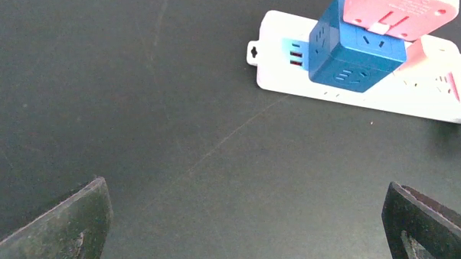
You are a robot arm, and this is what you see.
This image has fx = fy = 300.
**Question:** If your eyes travel up the frame, which of the blue outlet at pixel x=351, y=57 or the plug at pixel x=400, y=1 is the final one they meet?
**Answer:** the plug

**Question:** Drag the plug horizontally toward the nearest side edge of the frame. Which of its sides is at the front, left or right?
**Answer:** right

